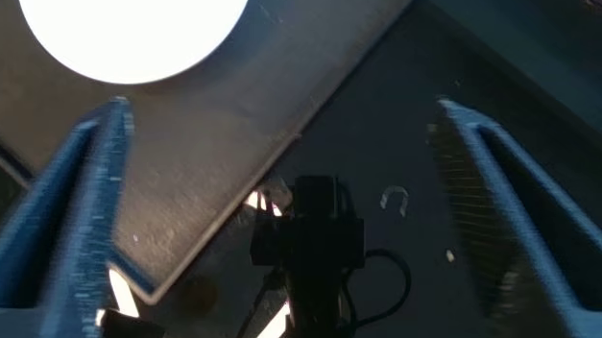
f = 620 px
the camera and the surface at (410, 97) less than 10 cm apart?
no
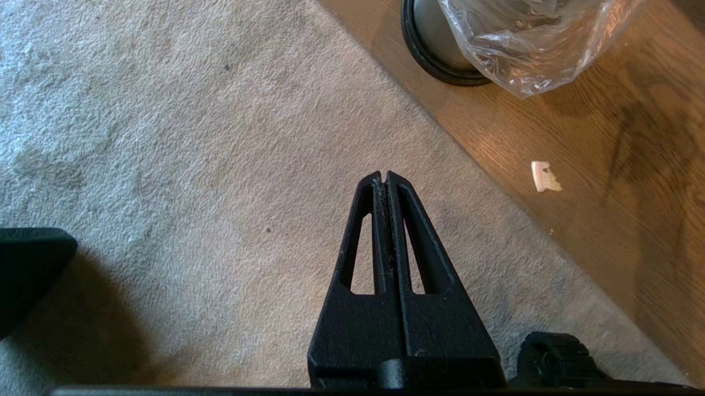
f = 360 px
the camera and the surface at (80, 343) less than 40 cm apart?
no
